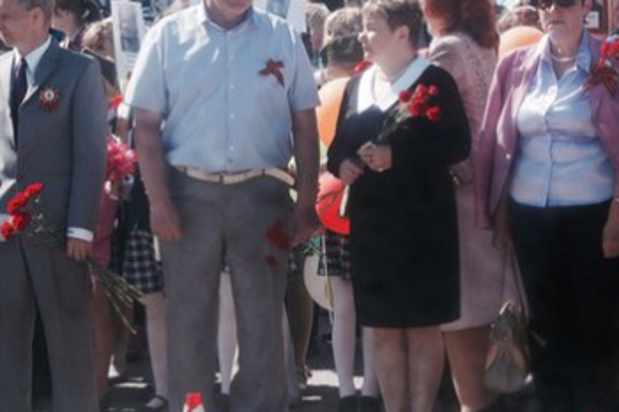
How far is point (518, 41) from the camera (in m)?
8.633
